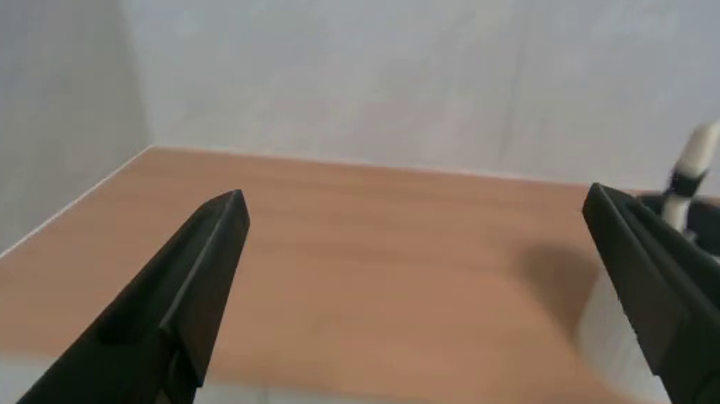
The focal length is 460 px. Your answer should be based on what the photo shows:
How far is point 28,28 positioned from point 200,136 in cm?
36.1

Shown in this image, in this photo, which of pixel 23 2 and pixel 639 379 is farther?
pixel 23 2

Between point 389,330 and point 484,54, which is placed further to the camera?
point 484,54

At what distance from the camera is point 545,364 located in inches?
20.71

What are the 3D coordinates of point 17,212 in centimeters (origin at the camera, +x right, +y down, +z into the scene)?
(-52.8, 1.7, 71.9)

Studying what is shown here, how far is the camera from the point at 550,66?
859 millimetres

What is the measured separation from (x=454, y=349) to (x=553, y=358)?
124 mm

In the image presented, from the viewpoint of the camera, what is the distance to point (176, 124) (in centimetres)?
101.4

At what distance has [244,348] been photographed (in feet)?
1.73

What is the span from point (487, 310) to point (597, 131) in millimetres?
521

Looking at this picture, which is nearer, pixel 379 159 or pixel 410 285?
pixel 410 285

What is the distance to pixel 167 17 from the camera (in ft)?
2.96

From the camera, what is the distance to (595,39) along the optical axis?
0.82 metres

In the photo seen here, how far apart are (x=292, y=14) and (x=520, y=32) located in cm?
42.4

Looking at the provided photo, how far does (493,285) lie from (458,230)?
6.06 inches

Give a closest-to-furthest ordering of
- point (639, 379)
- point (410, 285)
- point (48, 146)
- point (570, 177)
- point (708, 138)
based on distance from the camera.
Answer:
point (708, 138) → point (639, 379) → point (410, 285) → point (48, 146) → point (570, 177)

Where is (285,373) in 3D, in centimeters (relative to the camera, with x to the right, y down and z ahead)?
(-8.2, 19.1, 49.8)

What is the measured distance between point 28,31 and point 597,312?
0.88m

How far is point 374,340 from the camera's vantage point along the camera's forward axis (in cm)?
54.9

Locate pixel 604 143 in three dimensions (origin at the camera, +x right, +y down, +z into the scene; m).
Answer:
(0.505, -0.121, 0.919)

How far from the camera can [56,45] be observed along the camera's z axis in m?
0.77

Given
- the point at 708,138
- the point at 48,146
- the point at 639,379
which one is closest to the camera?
the point at 708,138

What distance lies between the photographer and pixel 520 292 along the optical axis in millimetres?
647
